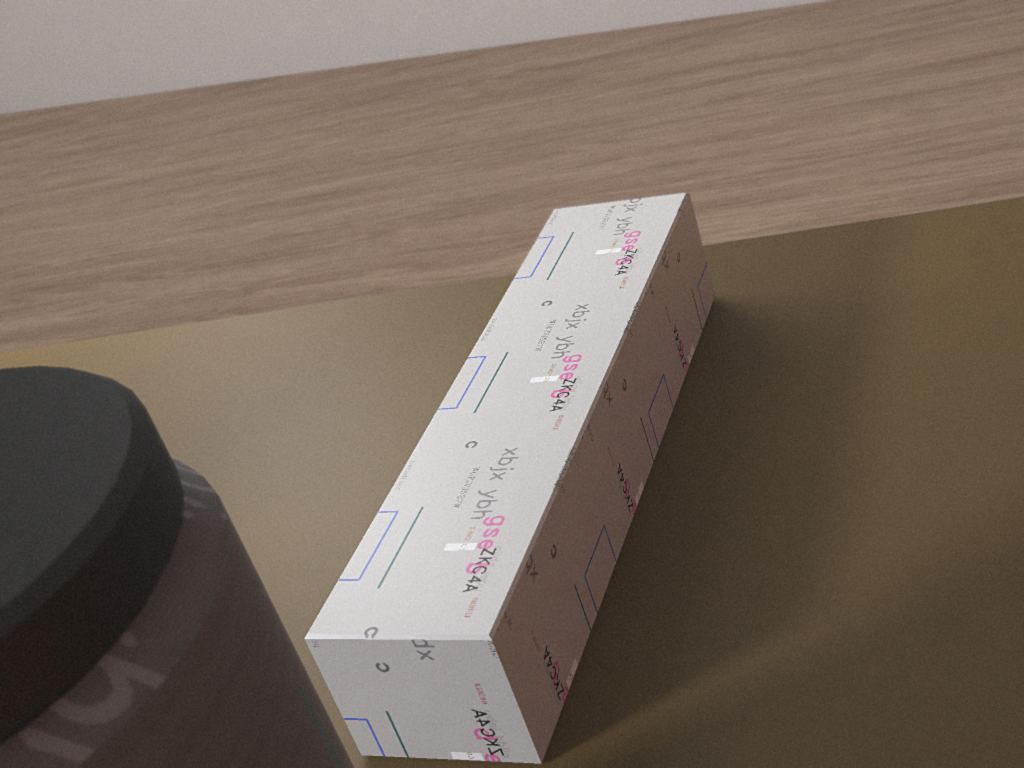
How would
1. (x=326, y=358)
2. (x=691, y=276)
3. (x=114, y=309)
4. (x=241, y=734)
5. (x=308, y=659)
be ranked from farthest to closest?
(x=114, y=309) → (x=326, y=358) → (x=691, y=276) → (x=308, y=659) → (x=241, y=734)

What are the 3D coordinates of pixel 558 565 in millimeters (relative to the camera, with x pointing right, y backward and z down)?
(11, -339, 43)

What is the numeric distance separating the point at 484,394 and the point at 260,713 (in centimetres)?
19.8

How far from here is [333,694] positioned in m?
0.33

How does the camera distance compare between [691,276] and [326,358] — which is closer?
[691,276]

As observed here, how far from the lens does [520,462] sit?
35.5 centimetres

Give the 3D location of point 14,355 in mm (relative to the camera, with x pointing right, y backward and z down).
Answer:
(-209, -605, -12)

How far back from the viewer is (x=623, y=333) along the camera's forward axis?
1.291 ft

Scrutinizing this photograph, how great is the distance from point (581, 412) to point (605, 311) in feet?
0.16

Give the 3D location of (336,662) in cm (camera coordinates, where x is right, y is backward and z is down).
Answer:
(-4.0, -32.5, 6.3)

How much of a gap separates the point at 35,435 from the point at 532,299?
239mm

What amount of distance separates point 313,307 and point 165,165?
242.7 cm

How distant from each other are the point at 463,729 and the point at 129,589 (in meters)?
0.16

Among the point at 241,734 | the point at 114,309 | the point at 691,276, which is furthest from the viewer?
the point at 114,309

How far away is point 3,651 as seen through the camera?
164mm

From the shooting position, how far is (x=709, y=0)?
2650mm

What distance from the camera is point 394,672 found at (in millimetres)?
320

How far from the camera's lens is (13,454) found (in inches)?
7.73

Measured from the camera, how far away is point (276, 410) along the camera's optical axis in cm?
49.8

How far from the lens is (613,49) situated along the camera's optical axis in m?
2.67

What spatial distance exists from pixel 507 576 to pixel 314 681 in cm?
8.0

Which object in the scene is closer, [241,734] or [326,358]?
[241,734]
